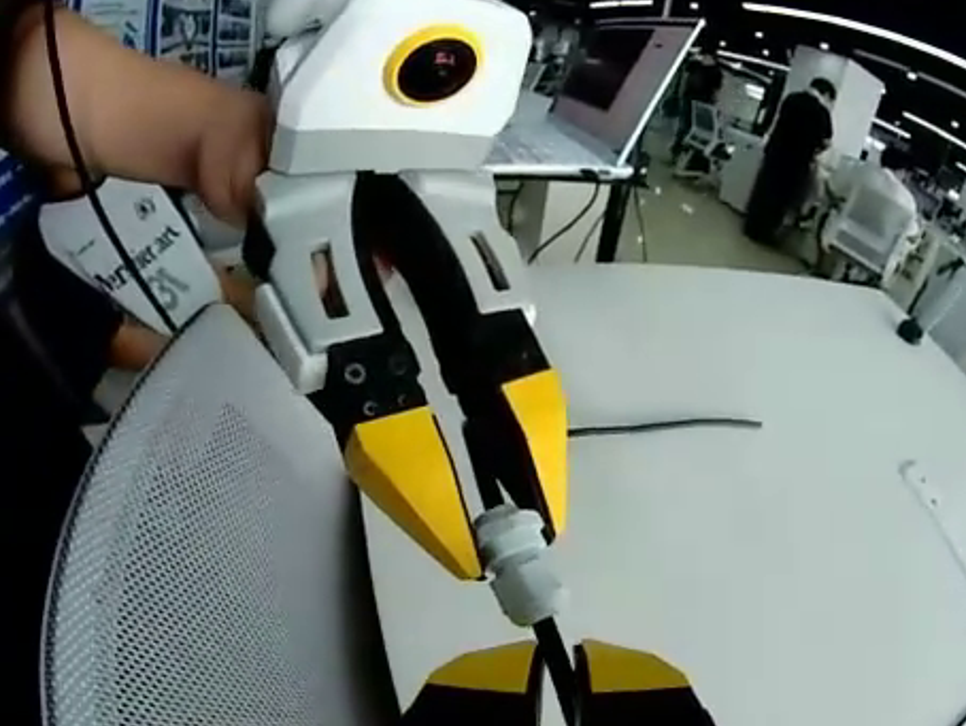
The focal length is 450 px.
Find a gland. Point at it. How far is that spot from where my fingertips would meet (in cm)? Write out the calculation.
Where the fingertips would meet: at (558, 630), depth ≈ 12.5 cm
Gland: at (520, 569), depth ≈ 10.6 cm
Ahead = object depth − fingertip depth = 10.6 − 12.5 = -1.9 cm
Right of the fingertips ≈ -1.0 cm
Down from the fingertips ≈ -2.6 cm
Distance = √(ahead² + right² + down²) = √((-1.9)² + (-1.0)² + (-2.6)²) = 3.4 cm
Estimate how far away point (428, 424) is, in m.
0.107
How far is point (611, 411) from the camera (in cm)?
41.5
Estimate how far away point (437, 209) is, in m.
0.133
